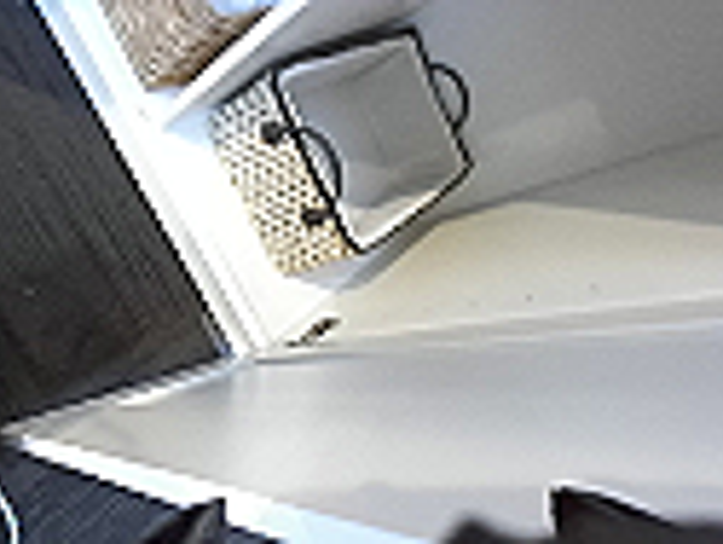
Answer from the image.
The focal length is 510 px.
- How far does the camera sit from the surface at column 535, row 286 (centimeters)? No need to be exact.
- 59 centimeters
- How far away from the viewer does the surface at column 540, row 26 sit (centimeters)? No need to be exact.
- 81 centimeters
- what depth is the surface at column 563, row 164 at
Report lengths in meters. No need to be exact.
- 0.90 meters
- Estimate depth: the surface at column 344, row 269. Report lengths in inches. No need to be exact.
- 38 inches
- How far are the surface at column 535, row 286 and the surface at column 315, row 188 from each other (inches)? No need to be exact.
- 13 inches
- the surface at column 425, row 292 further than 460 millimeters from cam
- Yep
